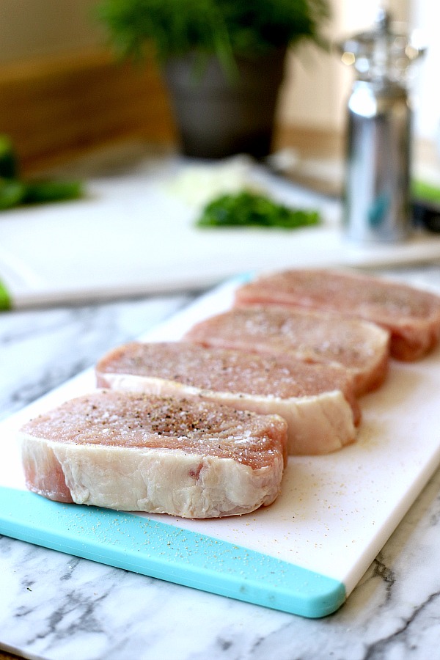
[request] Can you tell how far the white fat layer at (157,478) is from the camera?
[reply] It's 0.557 m away.
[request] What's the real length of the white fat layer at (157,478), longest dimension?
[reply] It comes to about 0.115 m.
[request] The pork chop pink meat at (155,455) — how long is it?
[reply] Approximately 0.120 m.
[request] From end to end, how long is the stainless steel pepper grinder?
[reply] It's about 0.153 m long.
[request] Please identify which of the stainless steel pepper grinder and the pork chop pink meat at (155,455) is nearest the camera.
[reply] The closer one is the pork chop pink meat.
